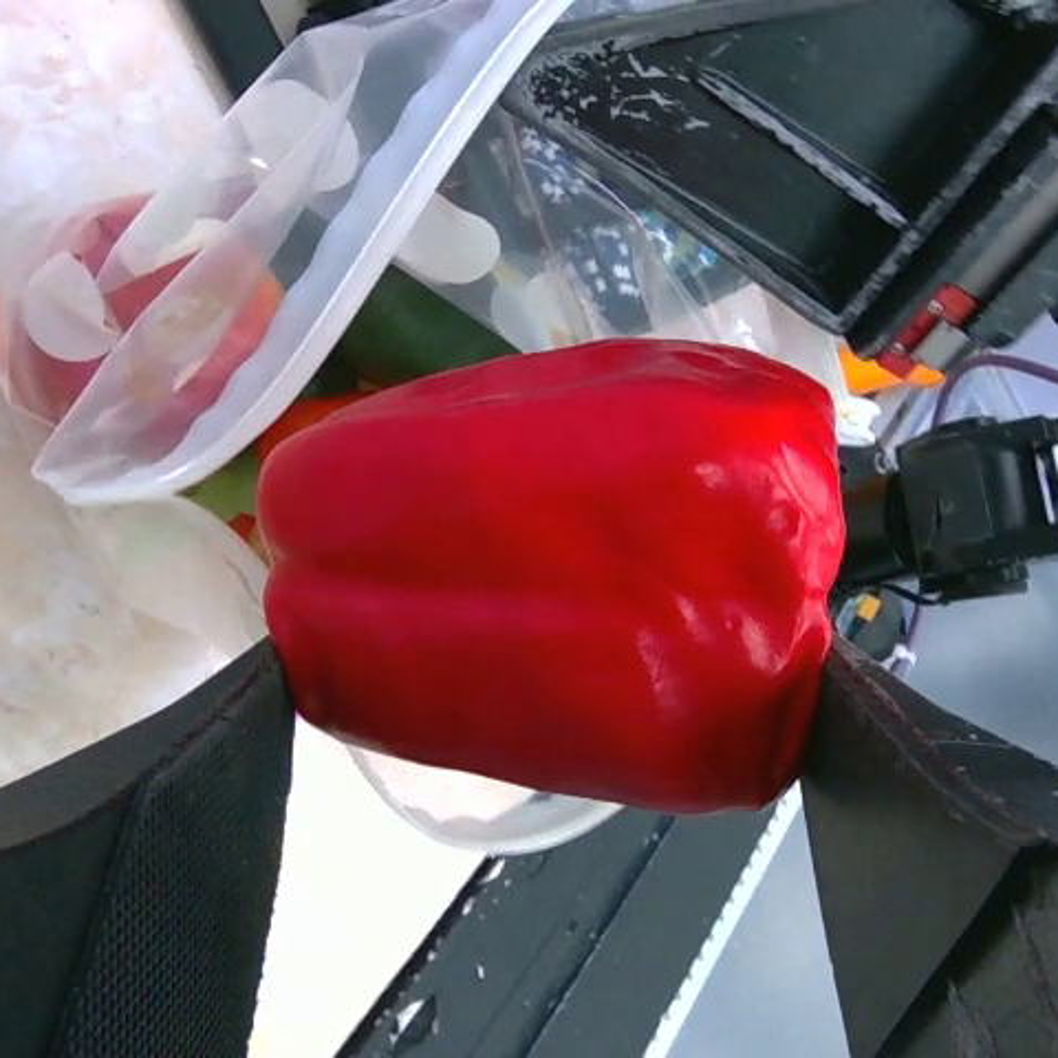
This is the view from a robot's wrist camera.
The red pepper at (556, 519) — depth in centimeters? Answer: 11.6
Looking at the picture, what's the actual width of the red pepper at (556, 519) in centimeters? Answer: 7.5
